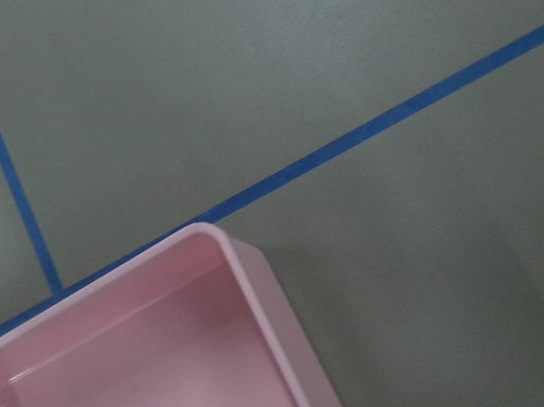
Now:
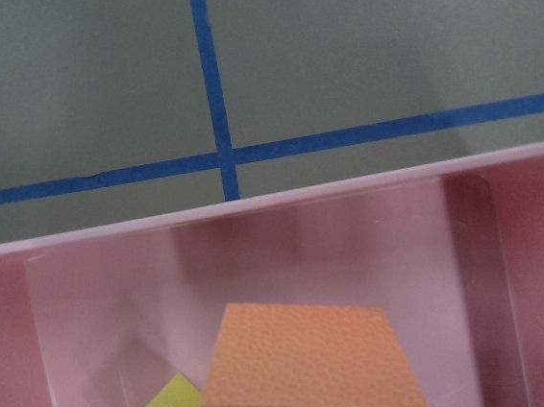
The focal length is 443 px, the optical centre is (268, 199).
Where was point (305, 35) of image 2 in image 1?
[95, 182]
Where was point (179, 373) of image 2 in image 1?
out of view
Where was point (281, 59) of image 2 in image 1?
[83, 206]
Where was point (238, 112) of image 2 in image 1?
[62, 258]
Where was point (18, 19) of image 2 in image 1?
out of view
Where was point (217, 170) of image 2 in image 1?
hidden
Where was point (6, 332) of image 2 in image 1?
out of view
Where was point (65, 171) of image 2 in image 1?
out of view
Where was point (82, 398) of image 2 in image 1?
out of view
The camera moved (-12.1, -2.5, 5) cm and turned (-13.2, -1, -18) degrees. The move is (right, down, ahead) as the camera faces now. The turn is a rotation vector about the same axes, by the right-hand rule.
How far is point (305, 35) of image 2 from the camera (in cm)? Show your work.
Match in image 1: (95, 182)
Lens distortion: small
Without the rotation = (95, 182) rotated by (13.2, 1, 18) degrees = (126, 24)
Shift in x = 126 − 305 = -179 px
Pixels from centre = 126 − 268 = -142 px
Depth = (focal length × move right − pixels from centre × move ahead) ÷ shift = (443 × (-12.1) − (-142) × 5) ÷ (-179) = (-5360.3 − (-710)) ÷ (-179) = -4650.3 ÷ (-179) = 26.0 cm
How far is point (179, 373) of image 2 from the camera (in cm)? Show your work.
Match in image 1: out of view, so can't triangulate
Estimated depth ≈ 28.4 cm
